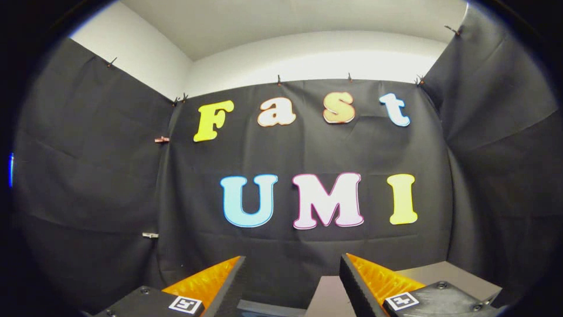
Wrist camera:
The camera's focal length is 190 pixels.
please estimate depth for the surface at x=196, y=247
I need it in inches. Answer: It's 35.2 inches away.
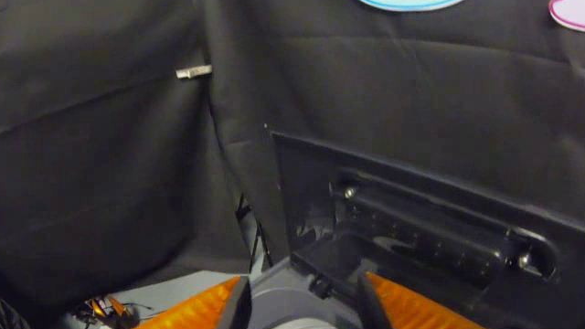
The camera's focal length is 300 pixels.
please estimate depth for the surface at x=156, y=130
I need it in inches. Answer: It's 32.5 inches away.
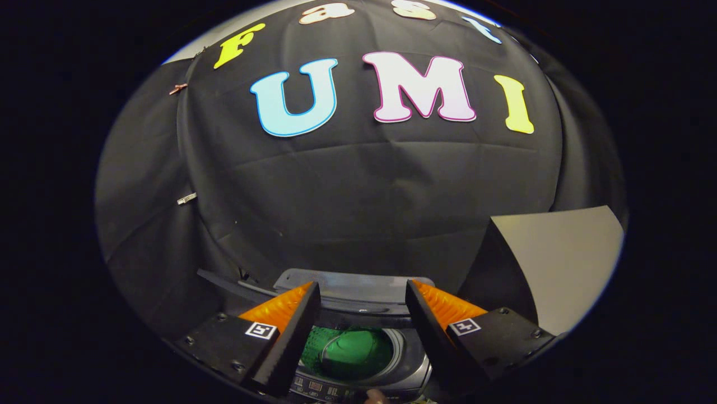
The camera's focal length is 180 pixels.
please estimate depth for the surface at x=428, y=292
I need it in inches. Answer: It's 4.7 inches away.
